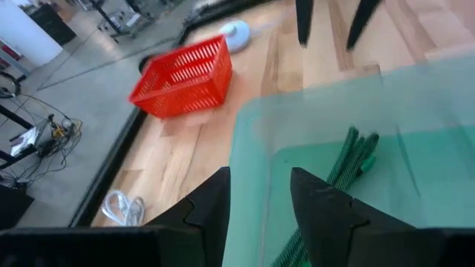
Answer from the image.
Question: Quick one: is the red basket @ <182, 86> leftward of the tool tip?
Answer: yes

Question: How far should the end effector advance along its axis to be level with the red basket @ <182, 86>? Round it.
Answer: 23 cm

